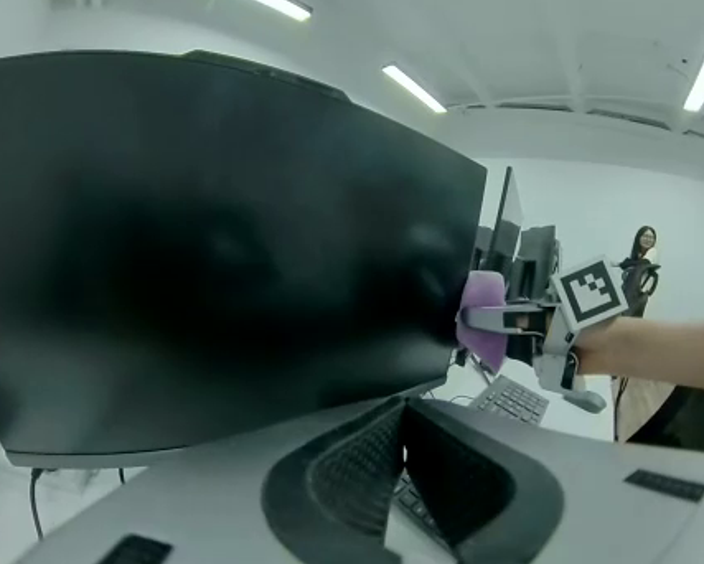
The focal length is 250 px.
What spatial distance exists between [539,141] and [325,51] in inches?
132.91

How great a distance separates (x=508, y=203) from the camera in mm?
371

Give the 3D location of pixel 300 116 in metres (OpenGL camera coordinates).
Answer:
(-0.043, 0.124, -0.169)

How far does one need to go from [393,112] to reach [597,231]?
351.4 cm

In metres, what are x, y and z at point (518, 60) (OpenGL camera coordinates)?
(2.004, 2.925, -2.076)

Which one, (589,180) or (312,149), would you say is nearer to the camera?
(312,149)

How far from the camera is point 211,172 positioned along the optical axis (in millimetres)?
155

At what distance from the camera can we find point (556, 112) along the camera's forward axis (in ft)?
8.56

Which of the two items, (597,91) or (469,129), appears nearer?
(597,91)

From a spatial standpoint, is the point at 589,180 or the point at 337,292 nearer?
the point at 337,292

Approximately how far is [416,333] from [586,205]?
13.097ft

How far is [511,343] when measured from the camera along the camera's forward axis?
0.29 meters

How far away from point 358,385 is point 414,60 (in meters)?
4.27

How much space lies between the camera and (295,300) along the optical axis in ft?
0.68

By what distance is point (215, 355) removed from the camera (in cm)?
18.7

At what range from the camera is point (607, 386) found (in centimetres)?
44.7

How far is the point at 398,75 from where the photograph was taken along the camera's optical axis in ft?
7.66

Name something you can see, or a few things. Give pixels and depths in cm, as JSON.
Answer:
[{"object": "cloth", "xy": [485, 287], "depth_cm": 30.7}, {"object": "dark screen", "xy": [198, 256], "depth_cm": 16.5}]
